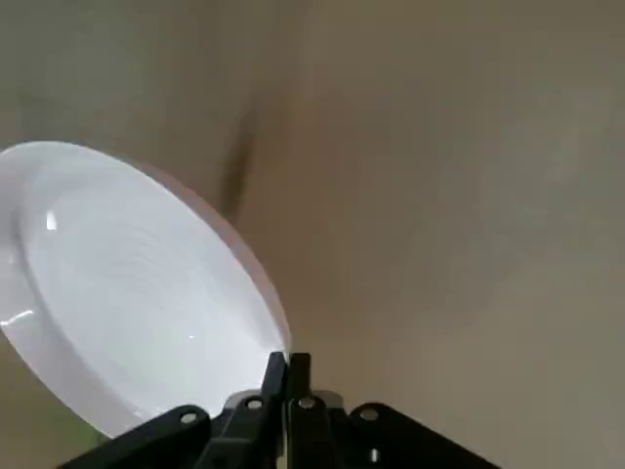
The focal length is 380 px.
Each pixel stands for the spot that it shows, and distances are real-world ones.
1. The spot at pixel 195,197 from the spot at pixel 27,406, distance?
53.6cm.
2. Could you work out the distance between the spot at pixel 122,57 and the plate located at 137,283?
16.8cm.
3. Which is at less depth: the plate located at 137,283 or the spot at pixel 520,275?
The plate located at 137,283.
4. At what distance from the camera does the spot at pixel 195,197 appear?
13.7cm.
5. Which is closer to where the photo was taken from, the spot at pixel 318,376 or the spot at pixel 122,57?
The spot at pixel 122,57.
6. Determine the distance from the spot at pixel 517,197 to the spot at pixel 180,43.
24.0cm.
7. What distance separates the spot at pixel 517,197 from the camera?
24.7cm.
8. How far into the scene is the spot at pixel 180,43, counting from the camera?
24.0cm.
